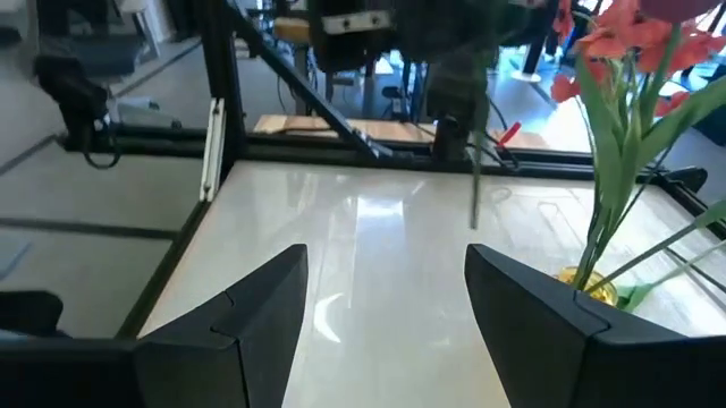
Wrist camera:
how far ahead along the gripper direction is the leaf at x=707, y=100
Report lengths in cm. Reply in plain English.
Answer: Projected onto the approach axis, the distance from the fingertips to the leaf at x=707, y=100 comes to 11 centimeters.
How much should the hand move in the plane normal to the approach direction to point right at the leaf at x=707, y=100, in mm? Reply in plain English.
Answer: In the gripper's own frame, pointing the fingers straight at the leaf at x=707, y=100 calls for a shift of 181 millimeters to the right and 37 millimeters up.
